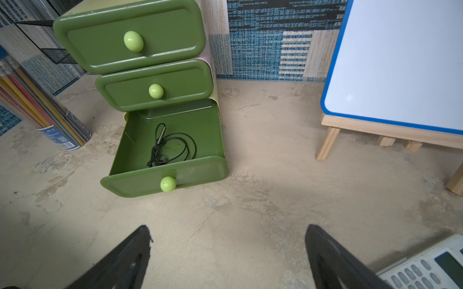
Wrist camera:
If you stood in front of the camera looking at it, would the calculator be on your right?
No.
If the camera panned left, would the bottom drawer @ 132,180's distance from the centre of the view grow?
No.
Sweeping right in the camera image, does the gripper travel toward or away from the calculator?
Toward.
